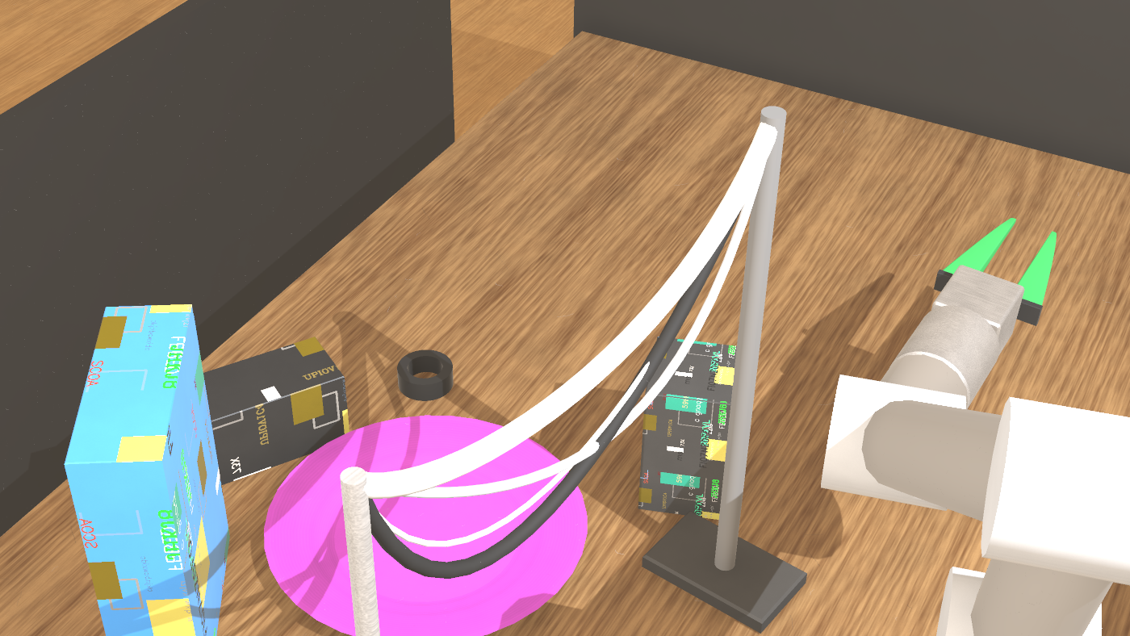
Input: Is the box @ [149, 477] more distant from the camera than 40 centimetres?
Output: yes
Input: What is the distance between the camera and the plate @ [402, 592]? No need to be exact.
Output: 123 centimetres
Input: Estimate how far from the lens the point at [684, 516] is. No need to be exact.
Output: 129 centimetres
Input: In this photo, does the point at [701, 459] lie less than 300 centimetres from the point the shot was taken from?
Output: yes
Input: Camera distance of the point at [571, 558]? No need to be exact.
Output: 125 centimetres
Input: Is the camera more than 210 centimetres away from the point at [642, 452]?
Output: no
